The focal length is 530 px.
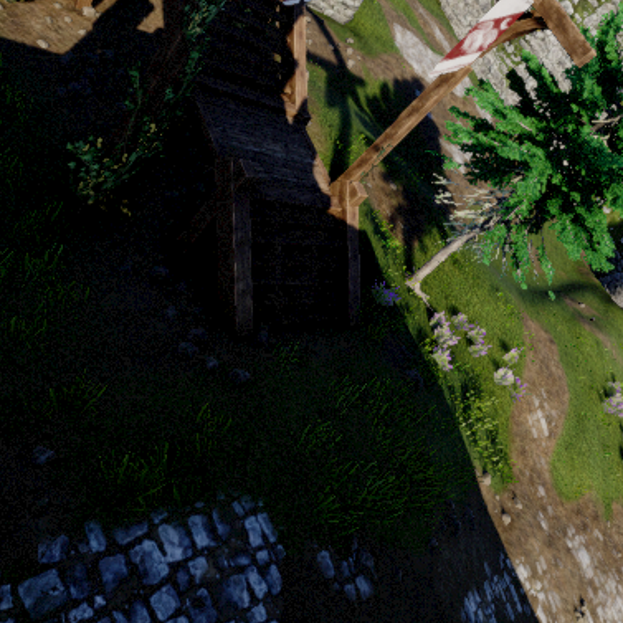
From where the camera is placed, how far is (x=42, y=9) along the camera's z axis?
12727 millimetres

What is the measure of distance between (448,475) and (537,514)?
5319 millimetres

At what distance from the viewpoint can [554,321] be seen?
65.2 feet

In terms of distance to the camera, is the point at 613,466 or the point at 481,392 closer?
the point at 481,392

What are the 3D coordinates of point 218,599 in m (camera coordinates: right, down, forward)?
(-0.92, 2.93, 5.54)

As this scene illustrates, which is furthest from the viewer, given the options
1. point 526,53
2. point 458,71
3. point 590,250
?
point 526,53

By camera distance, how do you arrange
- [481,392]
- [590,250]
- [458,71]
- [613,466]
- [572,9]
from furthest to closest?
1. [572,9]
2. [613,466]
3. [481,392]
4. [590,250]
5. [458,71]

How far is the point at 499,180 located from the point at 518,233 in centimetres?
171

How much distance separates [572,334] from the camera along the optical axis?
20.3 m

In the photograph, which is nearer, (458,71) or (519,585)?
(458,71)

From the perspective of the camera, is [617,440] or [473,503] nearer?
[473,503]

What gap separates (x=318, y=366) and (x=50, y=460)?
4910mm

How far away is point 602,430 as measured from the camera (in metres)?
18.5

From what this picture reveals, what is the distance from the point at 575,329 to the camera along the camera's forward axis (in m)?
20.6

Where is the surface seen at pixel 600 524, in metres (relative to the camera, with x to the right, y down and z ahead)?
(9.23, 6.74, 16.40)

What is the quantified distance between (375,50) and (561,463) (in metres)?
18.8

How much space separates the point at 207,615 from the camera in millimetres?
5381

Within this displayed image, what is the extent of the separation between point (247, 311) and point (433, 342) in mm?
5550

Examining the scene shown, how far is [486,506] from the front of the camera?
1233cm

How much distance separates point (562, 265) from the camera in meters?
26.4

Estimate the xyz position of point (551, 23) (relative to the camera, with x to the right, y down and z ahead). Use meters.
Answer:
(4.43, -5.30, 9.36)

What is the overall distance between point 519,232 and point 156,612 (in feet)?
35.3

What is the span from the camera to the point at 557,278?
24.8 metres
